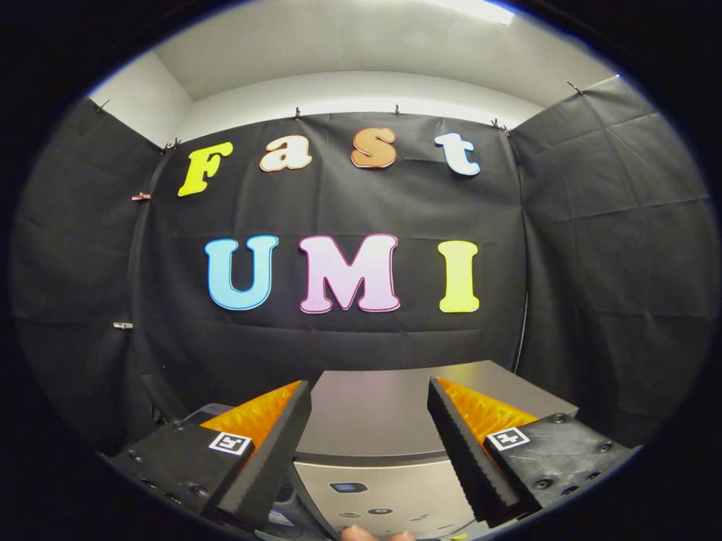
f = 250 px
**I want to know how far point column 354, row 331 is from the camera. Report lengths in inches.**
about 24.5 inches

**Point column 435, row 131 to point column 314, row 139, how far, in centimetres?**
about 41.6 centimetres

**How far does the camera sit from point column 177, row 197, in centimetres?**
about 66.4 centimetres

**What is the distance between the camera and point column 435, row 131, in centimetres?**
about 70.4 centimetres

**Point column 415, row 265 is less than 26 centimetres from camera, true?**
nope

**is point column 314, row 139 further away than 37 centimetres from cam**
yep

